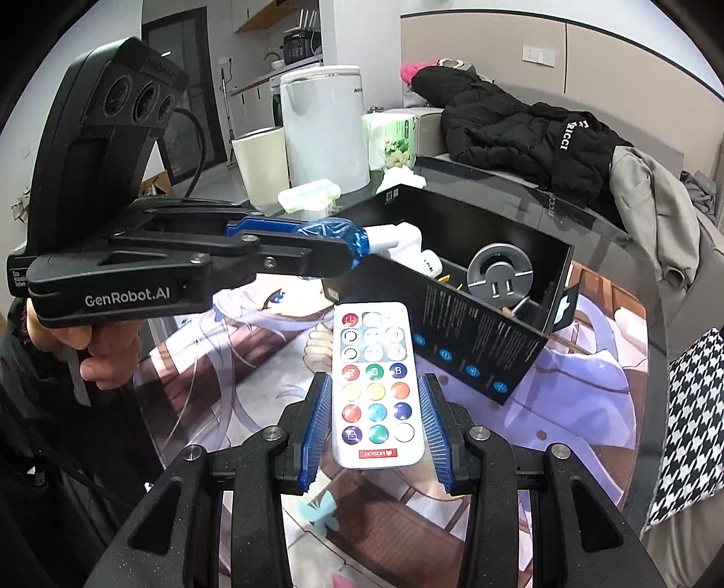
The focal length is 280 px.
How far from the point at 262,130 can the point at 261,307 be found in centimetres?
32.5

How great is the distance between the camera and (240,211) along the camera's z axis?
13.1 centimetres

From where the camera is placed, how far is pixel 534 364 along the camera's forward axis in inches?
7.49

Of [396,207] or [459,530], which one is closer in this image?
[459,530]

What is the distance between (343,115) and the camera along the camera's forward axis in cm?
34.6

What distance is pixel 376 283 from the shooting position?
0.609 feet

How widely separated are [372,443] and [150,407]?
199 millimetres

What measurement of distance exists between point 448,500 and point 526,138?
3.124ft

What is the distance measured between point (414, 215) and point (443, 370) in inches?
6.34

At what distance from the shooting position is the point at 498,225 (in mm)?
216

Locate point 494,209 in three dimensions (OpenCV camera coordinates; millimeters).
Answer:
(187, -163, 385)

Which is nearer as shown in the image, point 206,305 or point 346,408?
point 206,305

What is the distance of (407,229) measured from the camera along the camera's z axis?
0.806 ft

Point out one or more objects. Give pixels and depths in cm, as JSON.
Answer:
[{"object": "worktop", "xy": [588, 407], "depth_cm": 15.8}, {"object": "white remote", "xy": [374, 385], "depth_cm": 12.4}]

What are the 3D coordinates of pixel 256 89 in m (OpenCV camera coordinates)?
(-1.036, -1.954, 1.658)

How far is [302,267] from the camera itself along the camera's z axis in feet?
0.371

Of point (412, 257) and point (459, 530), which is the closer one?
point (459, 530)

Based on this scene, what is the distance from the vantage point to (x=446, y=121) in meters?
0.792
